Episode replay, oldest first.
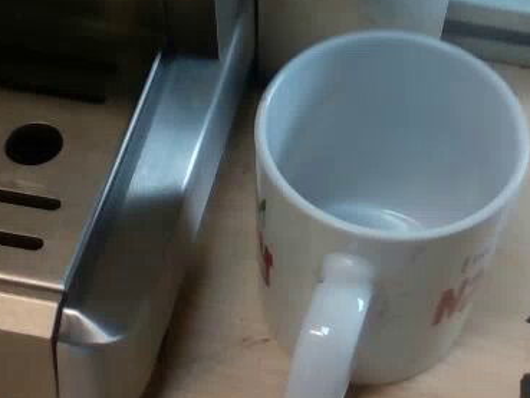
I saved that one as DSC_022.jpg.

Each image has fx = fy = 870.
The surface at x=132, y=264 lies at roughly 282 mm from the camera.
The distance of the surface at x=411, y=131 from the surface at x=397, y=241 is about 77 mm.
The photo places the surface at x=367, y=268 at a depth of 249 mm.
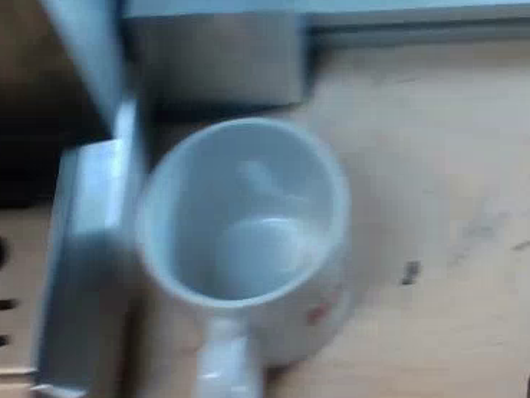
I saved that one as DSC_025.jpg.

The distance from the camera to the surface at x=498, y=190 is 440 mm.
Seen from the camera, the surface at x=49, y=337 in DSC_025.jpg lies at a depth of 377 mm.
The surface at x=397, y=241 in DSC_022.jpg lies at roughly 241 mm from the camera.
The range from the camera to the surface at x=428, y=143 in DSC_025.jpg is 457 mm.
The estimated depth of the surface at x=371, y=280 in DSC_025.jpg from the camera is 429 mm.
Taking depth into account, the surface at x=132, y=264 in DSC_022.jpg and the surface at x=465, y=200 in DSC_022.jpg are 115 mm apart.
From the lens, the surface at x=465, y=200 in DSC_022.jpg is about 301 mm away.
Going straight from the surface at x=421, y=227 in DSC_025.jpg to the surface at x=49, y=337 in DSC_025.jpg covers 186 mm.
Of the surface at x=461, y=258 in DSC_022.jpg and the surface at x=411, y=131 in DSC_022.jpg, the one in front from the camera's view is the surface at x=461, y=258 in DSC_022.jpg.
